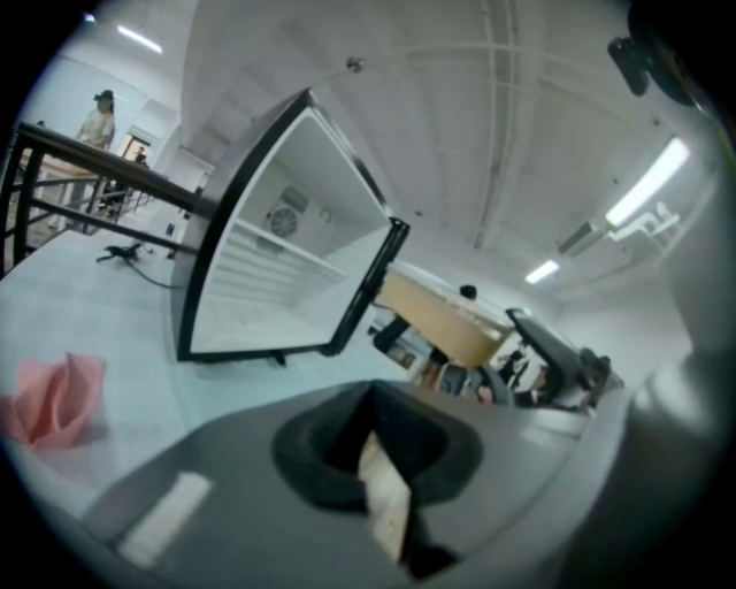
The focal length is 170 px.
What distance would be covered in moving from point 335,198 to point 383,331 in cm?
104.8

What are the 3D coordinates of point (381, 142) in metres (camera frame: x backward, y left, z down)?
(-2.394, -0.214, -2.622)

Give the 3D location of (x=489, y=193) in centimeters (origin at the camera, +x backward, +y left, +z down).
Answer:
(-225.4, -196.5, -165.3)

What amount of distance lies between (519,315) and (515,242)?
4236mm

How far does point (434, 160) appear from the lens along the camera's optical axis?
2307mm

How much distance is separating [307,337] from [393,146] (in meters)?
3.32

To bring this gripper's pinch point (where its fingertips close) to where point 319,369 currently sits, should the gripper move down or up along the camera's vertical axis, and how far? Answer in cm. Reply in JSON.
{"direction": "down", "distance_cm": 14.6}

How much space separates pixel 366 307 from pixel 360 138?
332.1 centimetres

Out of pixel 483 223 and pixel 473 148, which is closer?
pixel 473 148

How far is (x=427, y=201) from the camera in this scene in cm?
341.5

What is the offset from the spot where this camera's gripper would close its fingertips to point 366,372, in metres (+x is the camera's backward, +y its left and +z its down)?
(-0.431, 0.016, 0.201)

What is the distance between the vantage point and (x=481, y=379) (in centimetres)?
14.6

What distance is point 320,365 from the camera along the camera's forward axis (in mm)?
452

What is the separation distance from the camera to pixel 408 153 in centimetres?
240.3

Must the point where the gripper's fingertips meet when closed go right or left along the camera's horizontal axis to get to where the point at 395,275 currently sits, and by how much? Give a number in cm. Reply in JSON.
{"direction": "right", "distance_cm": 2.3}

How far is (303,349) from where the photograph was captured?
0.45 m

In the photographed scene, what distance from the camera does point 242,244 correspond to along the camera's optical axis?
362 millimetres

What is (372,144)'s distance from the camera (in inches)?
99.21

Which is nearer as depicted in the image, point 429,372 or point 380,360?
point 380,360

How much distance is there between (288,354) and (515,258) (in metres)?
4.74

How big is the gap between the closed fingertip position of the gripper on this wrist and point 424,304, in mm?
80

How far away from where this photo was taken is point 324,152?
255 millimetres

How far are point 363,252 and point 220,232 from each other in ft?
1.23

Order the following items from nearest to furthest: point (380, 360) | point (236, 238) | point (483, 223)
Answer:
point (236, 238) < point (380, 360) < point (483, 223)

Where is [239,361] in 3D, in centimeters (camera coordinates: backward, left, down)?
(-29.6, 26.5, 13.8)

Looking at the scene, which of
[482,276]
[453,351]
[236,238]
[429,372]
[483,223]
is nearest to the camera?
[453,351]

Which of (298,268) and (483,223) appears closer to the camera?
(298,268)
